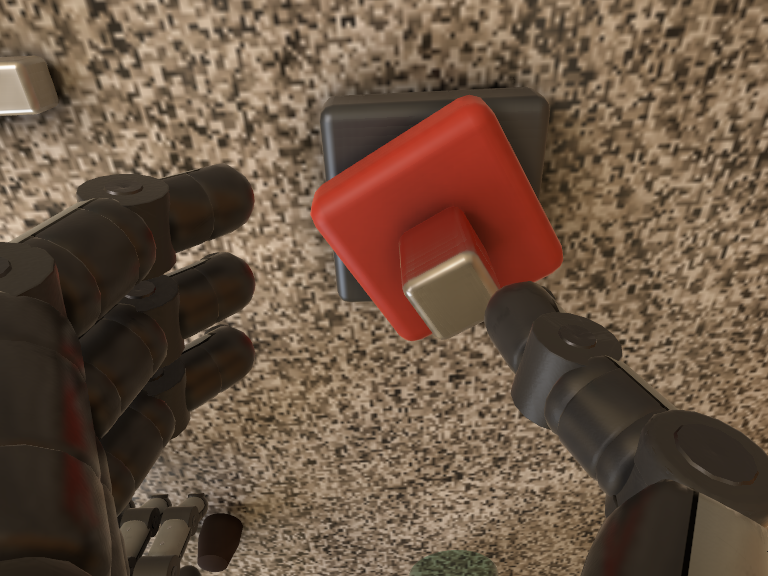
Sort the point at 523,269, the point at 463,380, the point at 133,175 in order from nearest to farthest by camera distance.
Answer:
the point at 133,175
the point at 523,269
the point at 463,380

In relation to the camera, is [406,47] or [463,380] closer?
[406,47]

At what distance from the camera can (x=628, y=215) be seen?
0.25 meters

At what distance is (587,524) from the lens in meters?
0.38

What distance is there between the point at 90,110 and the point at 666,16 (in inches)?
9.43

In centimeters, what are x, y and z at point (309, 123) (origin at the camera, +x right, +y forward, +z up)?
(-3.2, 22.5, 7.1)

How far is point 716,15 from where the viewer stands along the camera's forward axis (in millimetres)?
205

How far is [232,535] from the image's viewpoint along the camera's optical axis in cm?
35.5

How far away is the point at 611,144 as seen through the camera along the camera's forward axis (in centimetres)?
23.1

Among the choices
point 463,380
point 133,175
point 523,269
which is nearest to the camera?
point 133,175

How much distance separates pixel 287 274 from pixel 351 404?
0.10m

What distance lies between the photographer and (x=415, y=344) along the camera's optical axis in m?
0.29

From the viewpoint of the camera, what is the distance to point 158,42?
20.8 cm

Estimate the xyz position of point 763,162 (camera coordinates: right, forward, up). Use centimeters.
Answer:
(17.3, 23.7, 5.7)

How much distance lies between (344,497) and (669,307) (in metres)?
0.24

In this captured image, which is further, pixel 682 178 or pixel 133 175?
pixel 682 178

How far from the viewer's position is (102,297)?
0.275ft

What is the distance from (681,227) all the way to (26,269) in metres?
0.27

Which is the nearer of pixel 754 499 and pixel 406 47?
pixel 754 499

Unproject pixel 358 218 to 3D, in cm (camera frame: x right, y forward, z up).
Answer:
(-0.9, 18.8, 2.5)

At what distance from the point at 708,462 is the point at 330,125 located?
163mm

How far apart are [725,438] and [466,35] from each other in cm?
17.6

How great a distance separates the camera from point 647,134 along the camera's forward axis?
0.752 feet
